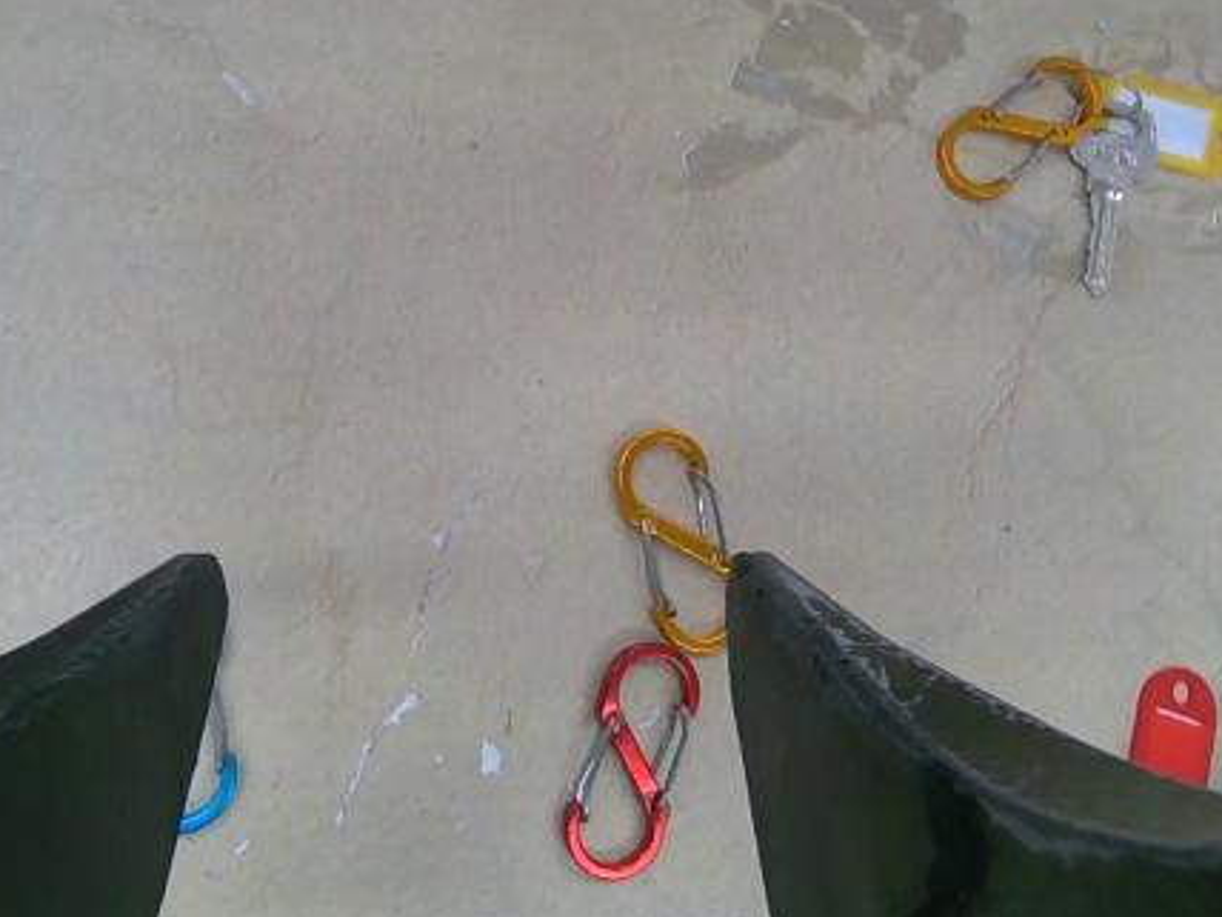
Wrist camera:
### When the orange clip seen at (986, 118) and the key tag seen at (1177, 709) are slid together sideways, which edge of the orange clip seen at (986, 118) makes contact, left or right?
Right

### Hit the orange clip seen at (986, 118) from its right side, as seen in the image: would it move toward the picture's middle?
Yes

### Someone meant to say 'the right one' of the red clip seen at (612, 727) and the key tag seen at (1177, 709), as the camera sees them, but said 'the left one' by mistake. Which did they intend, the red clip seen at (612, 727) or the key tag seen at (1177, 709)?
The key tag

